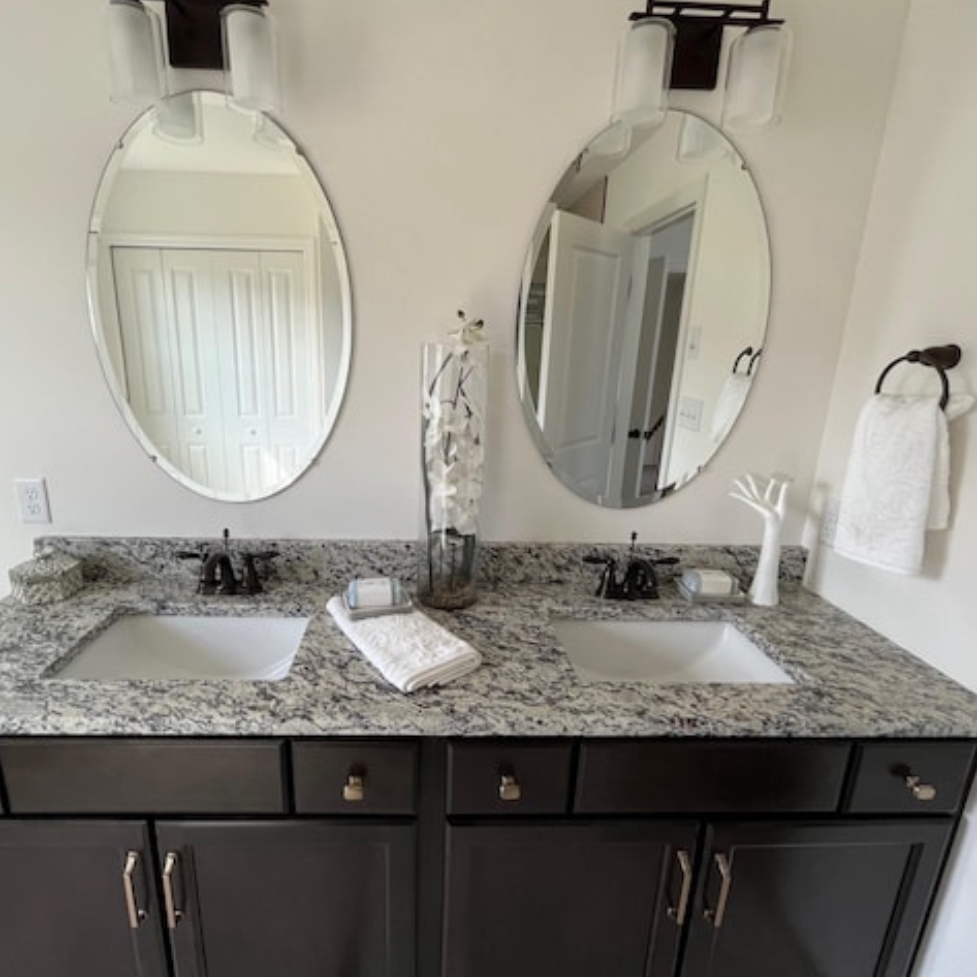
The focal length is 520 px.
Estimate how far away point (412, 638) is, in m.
1.056
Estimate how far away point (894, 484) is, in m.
1.070
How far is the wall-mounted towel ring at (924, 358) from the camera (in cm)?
104.1
